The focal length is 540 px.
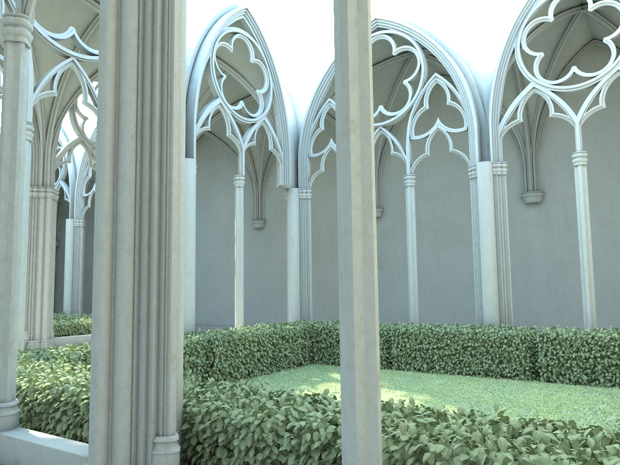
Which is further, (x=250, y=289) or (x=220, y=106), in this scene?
(x=250, y=289)

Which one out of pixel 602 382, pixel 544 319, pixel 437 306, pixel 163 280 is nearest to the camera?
pixel 163 280

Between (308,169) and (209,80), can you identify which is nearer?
(209,80)

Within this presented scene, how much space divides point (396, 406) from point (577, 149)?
323 inches

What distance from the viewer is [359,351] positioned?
2.58 meters

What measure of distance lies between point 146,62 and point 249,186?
53.3ft

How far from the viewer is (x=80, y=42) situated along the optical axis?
8.48 metres

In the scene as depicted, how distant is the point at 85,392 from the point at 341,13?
3464 mm

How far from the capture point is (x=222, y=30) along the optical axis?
37.0ft

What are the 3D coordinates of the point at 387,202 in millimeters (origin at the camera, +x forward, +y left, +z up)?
(16602, -2377, 928)

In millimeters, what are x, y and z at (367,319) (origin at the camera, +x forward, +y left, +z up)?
(2609, -277, -416)

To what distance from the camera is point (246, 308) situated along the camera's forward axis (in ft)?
63.6

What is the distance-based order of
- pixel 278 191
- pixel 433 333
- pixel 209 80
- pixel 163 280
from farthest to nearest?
pixel 278 191 > pixel 209 80 > pixel 433 333 > pixel 163 280

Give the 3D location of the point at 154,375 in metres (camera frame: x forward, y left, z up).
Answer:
(3.34, 0.95, -0.88)

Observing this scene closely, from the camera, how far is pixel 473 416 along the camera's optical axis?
337 centimetres

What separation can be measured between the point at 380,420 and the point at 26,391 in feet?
11.9

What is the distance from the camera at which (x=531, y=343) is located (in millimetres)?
9091

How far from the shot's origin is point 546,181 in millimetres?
14095

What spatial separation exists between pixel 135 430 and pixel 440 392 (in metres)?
5.90

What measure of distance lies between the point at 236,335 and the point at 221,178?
1187cm

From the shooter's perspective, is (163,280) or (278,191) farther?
(278,191)

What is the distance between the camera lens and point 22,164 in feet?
15.4

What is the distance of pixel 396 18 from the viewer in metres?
12.3
